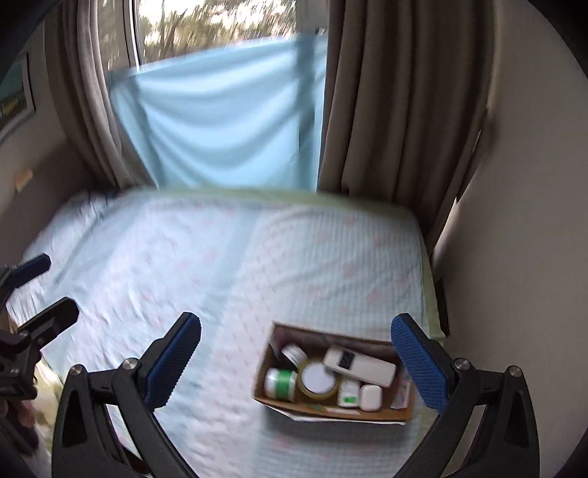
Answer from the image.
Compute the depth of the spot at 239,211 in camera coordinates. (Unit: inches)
29.1
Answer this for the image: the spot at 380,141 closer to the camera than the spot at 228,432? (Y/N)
N
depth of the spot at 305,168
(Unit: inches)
39.6
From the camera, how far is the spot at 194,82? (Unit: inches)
28.0
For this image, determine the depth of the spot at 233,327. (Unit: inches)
20.1
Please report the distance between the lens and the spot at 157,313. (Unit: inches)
21.1
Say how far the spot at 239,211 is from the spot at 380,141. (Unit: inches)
21.3
